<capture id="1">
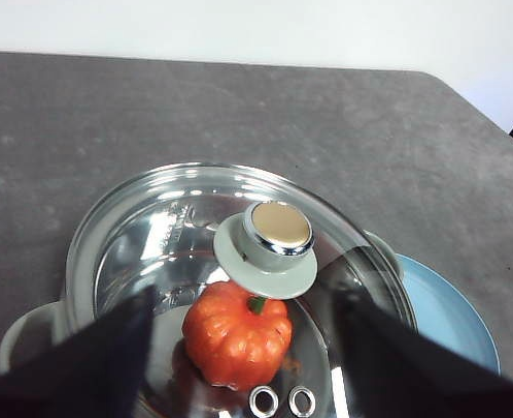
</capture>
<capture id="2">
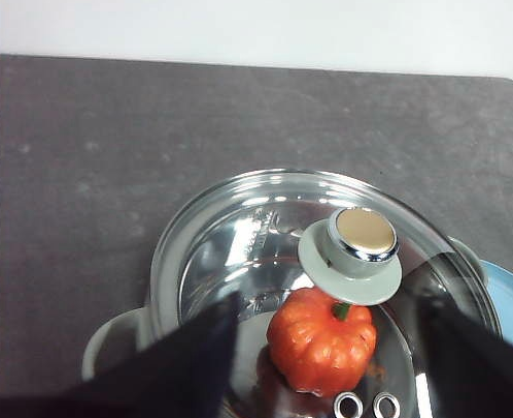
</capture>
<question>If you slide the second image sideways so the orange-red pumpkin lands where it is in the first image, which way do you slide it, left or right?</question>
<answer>Left</answer>
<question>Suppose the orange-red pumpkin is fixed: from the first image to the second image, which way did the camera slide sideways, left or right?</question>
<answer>Left</answer>
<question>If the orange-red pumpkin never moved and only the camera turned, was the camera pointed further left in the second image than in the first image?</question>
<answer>Yes</answer>
